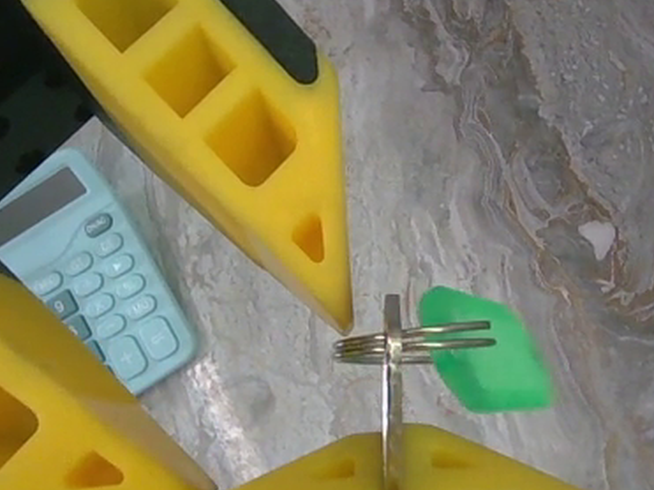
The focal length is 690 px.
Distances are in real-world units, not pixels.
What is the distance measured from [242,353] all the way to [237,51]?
0.33m

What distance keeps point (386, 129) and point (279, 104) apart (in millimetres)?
325

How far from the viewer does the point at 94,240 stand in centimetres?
41.7

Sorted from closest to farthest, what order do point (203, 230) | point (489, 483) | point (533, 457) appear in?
point (489, 483) → point (533, 457) → point (203, 230)

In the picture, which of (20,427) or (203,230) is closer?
(20,427)

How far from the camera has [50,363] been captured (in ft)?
0.31

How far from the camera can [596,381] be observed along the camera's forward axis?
1.185ft

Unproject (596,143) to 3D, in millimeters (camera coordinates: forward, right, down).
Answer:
(382, 155, -58)

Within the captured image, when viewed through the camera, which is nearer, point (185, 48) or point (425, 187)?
point (185, 48)

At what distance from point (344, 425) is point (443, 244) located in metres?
0.12

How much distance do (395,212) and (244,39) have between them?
0.31m

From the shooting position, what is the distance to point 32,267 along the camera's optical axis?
42.1cm

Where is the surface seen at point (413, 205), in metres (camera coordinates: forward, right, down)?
(0.401, 0.051, -0.023)

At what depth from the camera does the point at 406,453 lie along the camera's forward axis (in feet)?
0.27

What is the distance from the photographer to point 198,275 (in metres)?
0.42

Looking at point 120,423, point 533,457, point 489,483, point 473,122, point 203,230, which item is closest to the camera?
point 489,483

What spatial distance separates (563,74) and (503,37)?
4.3cm

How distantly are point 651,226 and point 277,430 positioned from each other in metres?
0.24

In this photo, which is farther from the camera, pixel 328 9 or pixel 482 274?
pixel 328 9

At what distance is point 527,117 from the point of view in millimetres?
394

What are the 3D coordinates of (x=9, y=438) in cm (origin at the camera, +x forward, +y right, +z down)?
(9.8, -4.3, 2.6)

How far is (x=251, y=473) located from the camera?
1.302 ft

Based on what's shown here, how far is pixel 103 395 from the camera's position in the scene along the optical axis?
0.335ft
